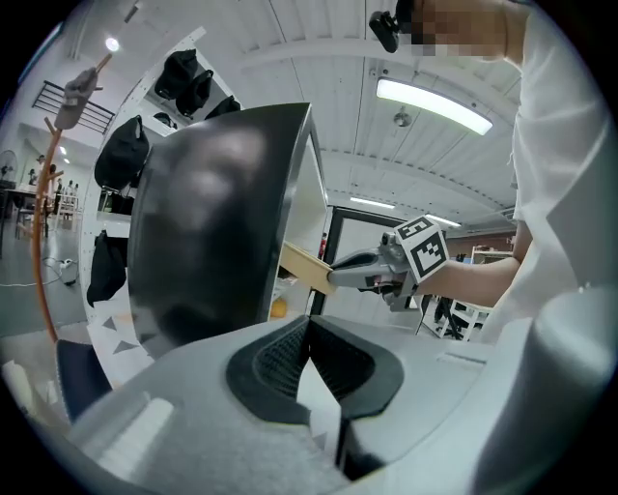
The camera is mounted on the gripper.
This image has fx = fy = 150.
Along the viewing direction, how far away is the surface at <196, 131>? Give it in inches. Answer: 5.5 inches
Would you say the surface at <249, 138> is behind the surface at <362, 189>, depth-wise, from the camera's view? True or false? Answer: false
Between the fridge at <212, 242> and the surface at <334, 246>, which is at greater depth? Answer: the surface at <334, 246>
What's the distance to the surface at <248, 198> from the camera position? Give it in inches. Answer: 4.9 inches
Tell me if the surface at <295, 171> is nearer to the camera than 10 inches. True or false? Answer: true
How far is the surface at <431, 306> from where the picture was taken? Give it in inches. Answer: 111.3 inches
